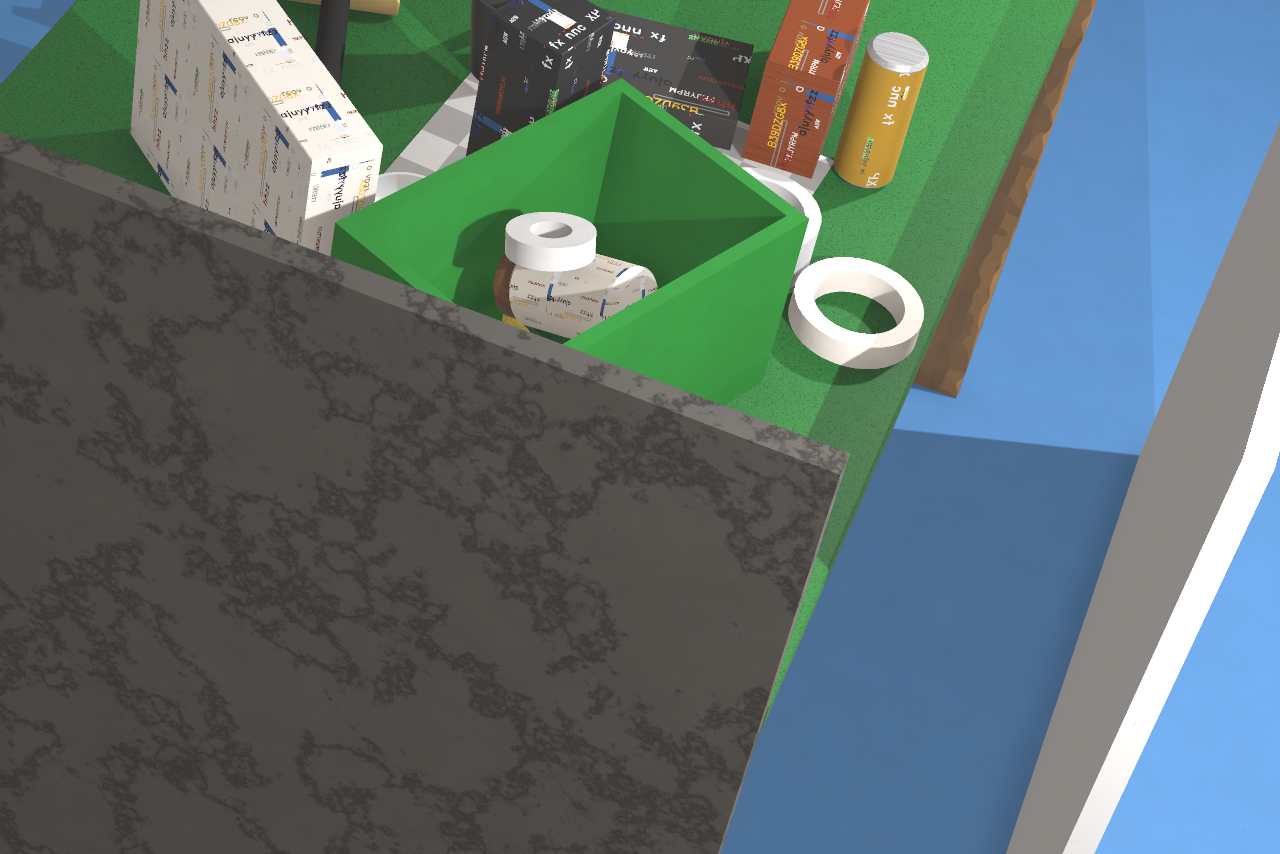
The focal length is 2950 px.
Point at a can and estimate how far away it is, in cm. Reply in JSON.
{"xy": [880, 110], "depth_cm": 246.5}
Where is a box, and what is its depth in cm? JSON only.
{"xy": [804, 83], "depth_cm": 246.1}
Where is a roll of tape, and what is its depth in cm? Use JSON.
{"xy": [842, 339], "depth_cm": 235.0}
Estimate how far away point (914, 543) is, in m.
3.21
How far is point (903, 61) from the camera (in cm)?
244.1
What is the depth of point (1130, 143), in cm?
380.3
